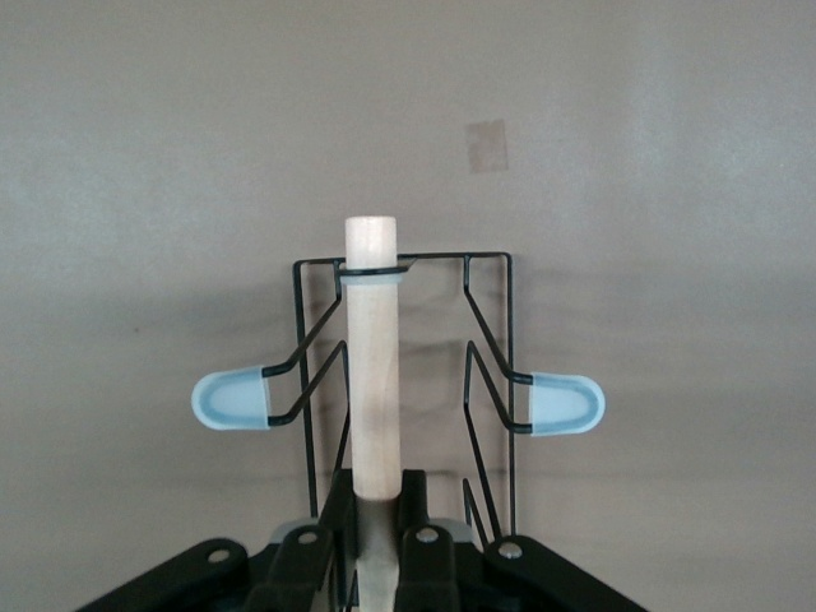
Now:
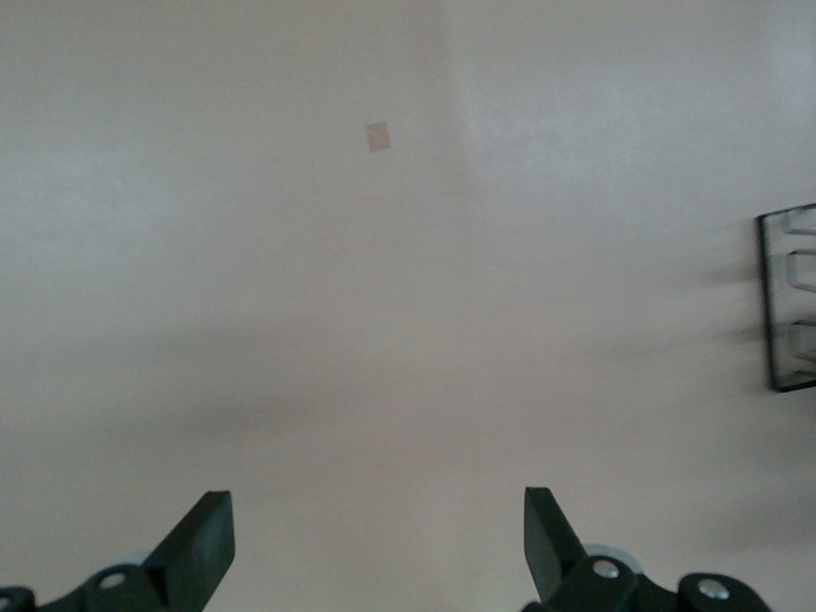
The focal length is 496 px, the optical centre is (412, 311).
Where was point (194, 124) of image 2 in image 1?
[157, 98]
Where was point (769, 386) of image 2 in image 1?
out of view
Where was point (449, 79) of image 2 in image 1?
[635, 50]
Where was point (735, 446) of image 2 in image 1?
out of view
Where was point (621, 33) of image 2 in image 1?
out of view
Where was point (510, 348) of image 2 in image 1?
[682, 549]
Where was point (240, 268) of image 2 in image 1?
[215, 359]
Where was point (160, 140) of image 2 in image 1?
[95, 122]
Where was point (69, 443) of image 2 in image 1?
out of view
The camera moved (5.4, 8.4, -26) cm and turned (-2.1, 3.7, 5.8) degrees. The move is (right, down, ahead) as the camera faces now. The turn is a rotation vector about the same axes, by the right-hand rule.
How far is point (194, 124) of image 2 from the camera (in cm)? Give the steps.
Match in image 1: (157, 98)
Lens distortion: small
Corrected for the turn = (157, 98) rotated by (2.1, -3.7, -5.8) degrees = (88, 98)
Shift in x = 88 - 194 = -106 px
Pixels from centre = 88 - 412 = -324 px
Depth = (focal length * move right - pixels from centre * move ahead) / shift = (496 * 5.4 - (-324) * (-26)) / (-106) = (2678.4 - 8424) / (-106) = -5745.6 / (-106) = 54.2 cm
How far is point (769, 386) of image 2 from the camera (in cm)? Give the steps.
Match in image 1: out of view, so can't triangulate
Depth by eye: about 62.7 cm
